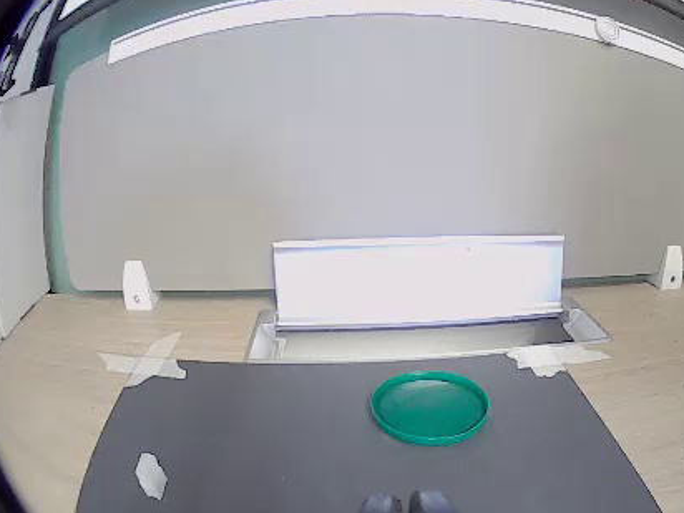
The range from the camera to the spot at (98, 173) is 47.5 centimeters.
Of the two, the lid at pixel (429, 405) and the terminal at pixel (148, 473), the one nearest the camera is the terminal.
The camera is separated from the spot at (646, 122) by 43.7 centimeters.
